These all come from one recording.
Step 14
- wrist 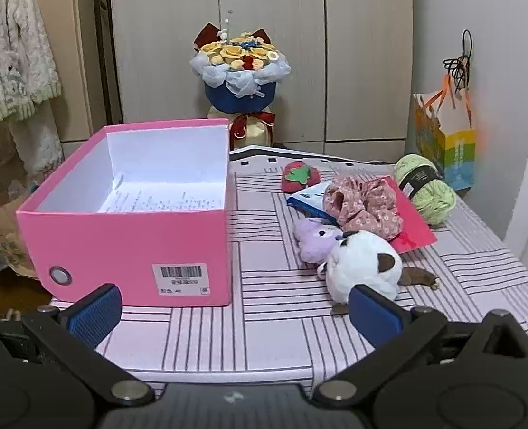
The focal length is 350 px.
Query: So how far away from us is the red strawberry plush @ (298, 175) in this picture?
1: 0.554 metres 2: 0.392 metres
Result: 1: 0.554 metres
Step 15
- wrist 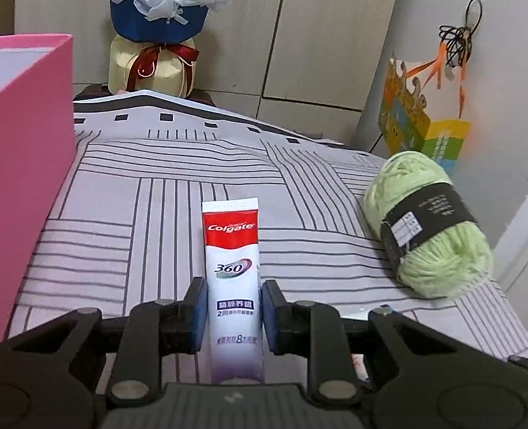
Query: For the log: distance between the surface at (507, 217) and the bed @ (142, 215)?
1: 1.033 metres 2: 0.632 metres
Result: 2: 0.632 metres
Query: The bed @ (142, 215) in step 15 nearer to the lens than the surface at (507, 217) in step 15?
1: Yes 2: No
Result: 1: Yes
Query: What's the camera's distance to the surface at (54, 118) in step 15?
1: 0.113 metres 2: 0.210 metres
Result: 2: 0.210 metres
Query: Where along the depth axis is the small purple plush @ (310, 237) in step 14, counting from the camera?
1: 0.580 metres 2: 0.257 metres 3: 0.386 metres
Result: 3: 0.386 metres
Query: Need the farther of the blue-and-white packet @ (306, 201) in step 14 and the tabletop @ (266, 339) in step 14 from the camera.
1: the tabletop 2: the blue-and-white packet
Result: 2: the blue-and-white packet
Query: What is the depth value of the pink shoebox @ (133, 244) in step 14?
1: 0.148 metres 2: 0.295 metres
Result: 2: 0.295 metres
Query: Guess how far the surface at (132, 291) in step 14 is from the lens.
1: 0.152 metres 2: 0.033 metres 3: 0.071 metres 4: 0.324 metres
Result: 4: 0.324 metres
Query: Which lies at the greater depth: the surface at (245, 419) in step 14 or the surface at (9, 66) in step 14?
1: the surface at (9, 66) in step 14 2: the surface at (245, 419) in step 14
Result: 1: the surface at (9, 66) in step 14
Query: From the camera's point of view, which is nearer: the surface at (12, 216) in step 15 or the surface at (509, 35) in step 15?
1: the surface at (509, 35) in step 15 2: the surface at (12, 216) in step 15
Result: 2: the surface at (12, 216) in step 15
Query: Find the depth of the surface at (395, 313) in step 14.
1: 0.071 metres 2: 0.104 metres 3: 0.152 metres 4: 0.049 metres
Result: 2: 0.104 metres
